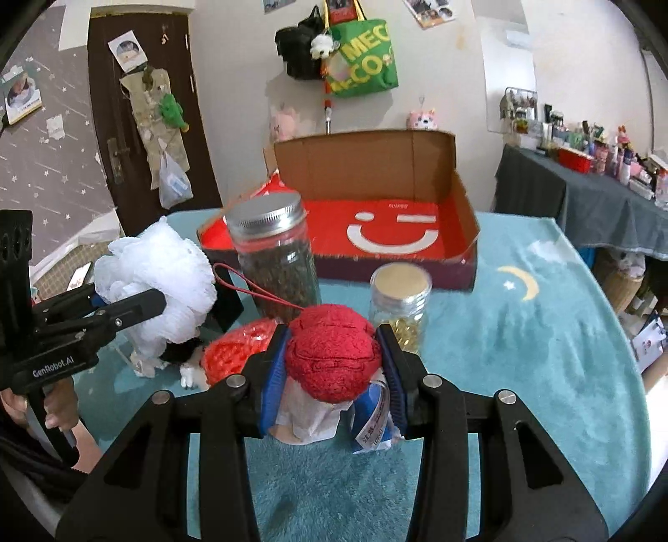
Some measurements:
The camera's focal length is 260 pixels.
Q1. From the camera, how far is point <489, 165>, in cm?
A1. 106.0cm

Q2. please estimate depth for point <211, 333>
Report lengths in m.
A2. 0.245m

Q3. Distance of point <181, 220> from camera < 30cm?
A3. no

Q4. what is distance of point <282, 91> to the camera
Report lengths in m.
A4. 1.179m

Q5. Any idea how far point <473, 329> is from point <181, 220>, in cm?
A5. 69.4cm

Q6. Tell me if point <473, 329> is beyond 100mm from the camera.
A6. yes

